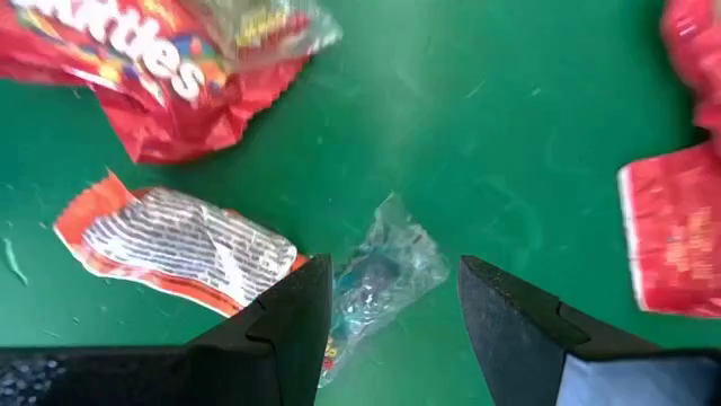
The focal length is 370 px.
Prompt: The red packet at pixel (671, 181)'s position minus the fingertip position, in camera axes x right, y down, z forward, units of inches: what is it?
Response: [4.6, -1.2, 1.5]

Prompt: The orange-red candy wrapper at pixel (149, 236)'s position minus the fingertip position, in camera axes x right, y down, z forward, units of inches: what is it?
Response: [-3.1, -0.4, 0.2]

